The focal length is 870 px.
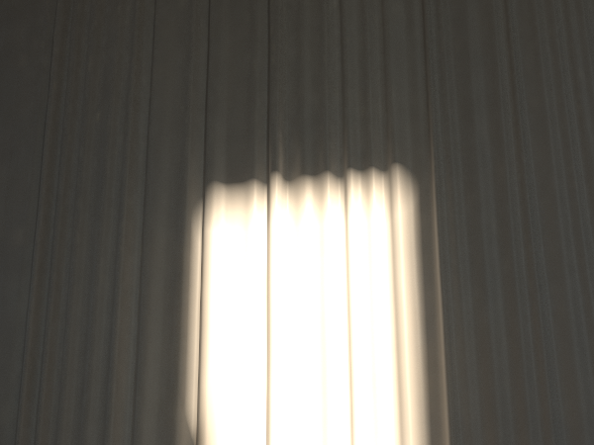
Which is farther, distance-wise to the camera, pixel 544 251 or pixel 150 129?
pixel 150 129

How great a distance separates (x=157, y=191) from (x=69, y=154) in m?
0.99

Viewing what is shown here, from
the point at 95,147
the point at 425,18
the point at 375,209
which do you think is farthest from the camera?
the point at 95,147

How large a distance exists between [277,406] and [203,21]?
370cm

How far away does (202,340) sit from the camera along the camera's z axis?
278 inches

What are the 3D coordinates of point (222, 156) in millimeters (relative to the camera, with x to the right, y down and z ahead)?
(-639, -561, 7664)

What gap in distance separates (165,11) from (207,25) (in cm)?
43

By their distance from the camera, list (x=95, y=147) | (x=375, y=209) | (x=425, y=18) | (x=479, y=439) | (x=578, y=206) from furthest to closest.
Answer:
(x=95, y=147) > (x=425, y=18) > (x=375, y=209) > (x=578, y=206) > (x=479, y=439)

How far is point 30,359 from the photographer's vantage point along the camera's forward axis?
7.42 metres

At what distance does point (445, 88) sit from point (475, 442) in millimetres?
2949

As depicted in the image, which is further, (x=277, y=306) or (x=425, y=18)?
(x=425, y=18)

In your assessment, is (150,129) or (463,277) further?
(150,129)

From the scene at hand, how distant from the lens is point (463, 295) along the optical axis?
666cm

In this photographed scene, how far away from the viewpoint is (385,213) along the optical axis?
23.4 ft

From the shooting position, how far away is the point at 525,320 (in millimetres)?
6439

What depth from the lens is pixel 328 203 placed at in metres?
7.23

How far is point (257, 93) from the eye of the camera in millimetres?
7791

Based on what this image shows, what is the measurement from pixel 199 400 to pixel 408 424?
1.69 m

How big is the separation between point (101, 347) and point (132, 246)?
91cm

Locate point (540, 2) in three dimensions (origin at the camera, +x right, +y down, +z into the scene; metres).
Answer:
(2.05, -1.86, 7.38)

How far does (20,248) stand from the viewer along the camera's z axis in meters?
7.88

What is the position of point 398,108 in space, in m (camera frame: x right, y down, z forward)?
(0.86, -0.96, 7.38)

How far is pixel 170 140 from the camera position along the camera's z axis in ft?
25.8
